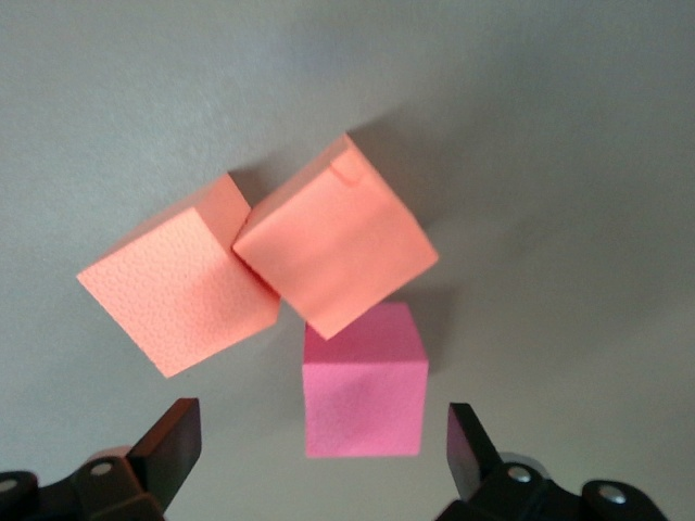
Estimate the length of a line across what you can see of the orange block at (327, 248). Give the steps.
Actual size ≈ 6.2 cm
Endpoints: (277, 290), (394, 194)
Size in the image = √((394 − 277)² + (290 − 194)²) = 151 px
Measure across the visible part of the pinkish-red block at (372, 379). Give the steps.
Actual size ≈ 5.9 cm
Endpoints: (303, 379), (426, 379)
Size in the image = 426 − 303 = 123 px
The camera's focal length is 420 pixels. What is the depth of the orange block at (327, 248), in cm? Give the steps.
Depth = focal length × actual size ÷ size in the image = 420 × 6.2 ÷ 151 = 17.2 cm
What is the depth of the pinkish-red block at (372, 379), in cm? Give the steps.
Depth = focal length × actual size ÷ size in the image = 420 × 5.9 ÷ 123 = 20.1 cm
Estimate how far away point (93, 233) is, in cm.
22.2
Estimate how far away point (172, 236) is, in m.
0.163
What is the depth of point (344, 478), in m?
0.305
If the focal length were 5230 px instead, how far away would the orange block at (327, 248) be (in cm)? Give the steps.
Depth = focal length × actual size ÷ size in the image = 5230 × 6.2 ÷ 151 = 214.7 cm
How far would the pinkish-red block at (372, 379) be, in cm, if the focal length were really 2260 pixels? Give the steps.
Depth = focal length × actual size ÷ size in the image = 2260 × 5.9 ÷ 123 = 108.4 cm
